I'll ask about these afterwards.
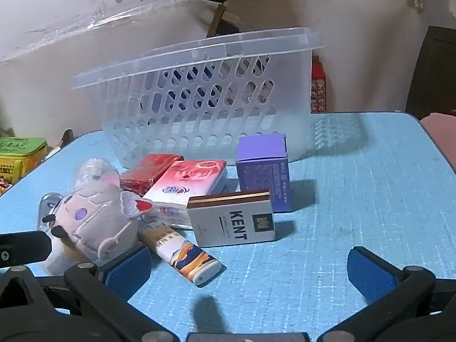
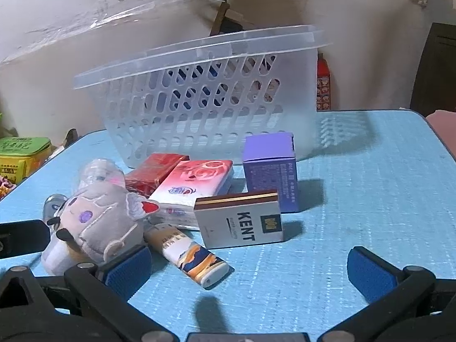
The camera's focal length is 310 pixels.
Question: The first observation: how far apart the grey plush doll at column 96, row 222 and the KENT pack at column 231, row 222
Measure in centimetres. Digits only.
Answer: 8.9

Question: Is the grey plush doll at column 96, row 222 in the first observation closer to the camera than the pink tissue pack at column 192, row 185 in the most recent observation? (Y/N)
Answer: Y.

